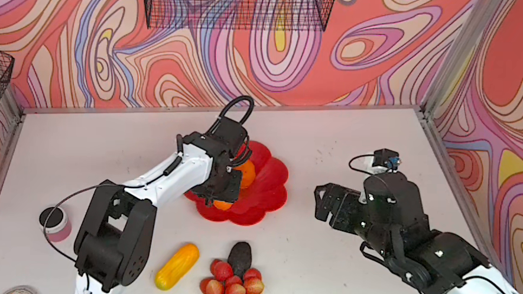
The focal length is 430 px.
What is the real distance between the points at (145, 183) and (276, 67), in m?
0.679
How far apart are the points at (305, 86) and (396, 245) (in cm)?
73.0
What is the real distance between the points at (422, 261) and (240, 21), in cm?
73.9
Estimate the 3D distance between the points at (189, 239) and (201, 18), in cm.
53.6
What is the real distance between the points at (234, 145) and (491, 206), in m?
0.653
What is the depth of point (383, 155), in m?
0.688
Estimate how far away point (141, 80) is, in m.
1.211
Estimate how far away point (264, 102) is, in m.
1.271
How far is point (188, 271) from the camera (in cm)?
92.0
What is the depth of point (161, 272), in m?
0.887
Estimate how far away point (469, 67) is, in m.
1.109
